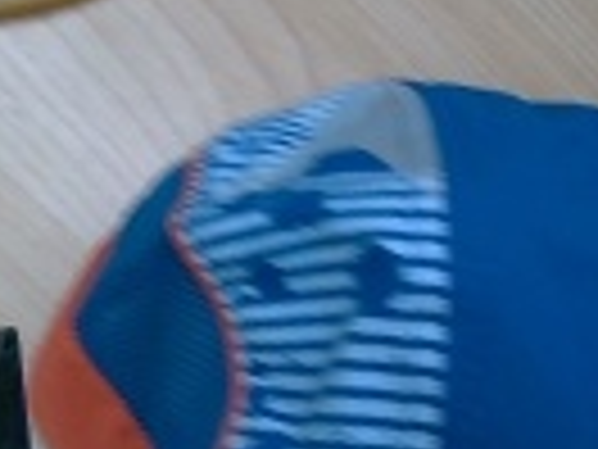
**Question:** What's the straight distance from pixel 323,419 over to pixel 115,161? Report lengths in cm. Use a full sentence.
**Answer:** The estimated distance from pixel 115,161 to pixel 323,419 is 13.7 cm.

**Question:** What is the depth value of pixel 364,219? Report lengths in cm. Use a full sentence.
**Answer:** The image puts pixel 364,219 at a depth of 15.0 cm.

**Question:** Find the distance between pixel 233,310 and pixel 364,219. Report lengths in cm. Use a full sentence.
**Answer:** A straight line from pixel 233,310 to pixel 364,219 would be 2.7 cm long.

